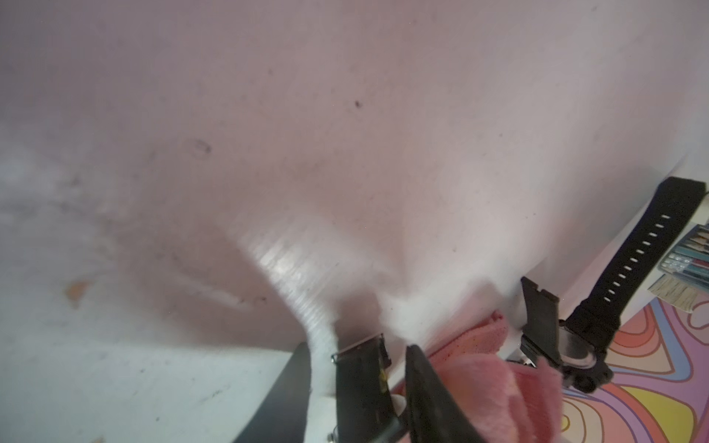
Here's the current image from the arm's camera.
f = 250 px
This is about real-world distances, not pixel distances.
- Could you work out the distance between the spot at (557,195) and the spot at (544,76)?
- 6.6 cm
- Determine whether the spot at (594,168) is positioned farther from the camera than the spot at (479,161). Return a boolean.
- true
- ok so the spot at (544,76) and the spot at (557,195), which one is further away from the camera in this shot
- the spot at (557,195)
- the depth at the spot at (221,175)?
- 5.3 cm
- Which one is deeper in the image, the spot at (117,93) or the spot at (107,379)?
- the spot at (107,379)
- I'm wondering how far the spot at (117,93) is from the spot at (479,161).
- 9.1 cm
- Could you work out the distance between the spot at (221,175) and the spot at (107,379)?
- 6.6 cm
